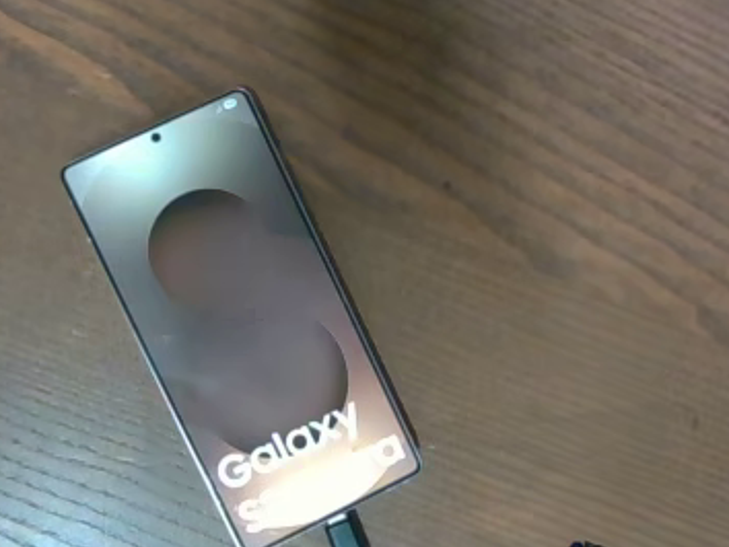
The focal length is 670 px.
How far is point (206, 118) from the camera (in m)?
0.251
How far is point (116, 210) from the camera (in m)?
0.248
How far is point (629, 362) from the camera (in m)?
0.282
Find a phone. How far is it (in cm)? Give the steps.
Position in the image: (266, 369)
Edges: (154, 128), (335, 514)
Apparent size = √((335 − 154)² + (514 − 128)²) = 426 px
True size ≈ 16.1 cm
Distance = focal length × true size ÷ apparent size = 670 × 16.1 ÷ 426 = 25.3 cm
